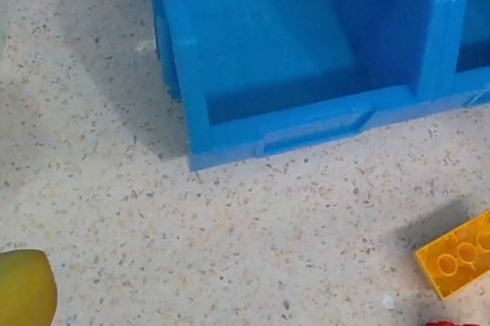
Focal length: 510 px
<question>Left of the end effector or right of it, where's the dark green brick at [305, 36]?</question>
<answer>This photo doesn't show any dark green brick.</answer>
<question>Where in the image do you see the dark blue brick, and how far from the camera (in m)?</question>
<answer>This image doesn't seem to have a dark blue brick in it.</answer>
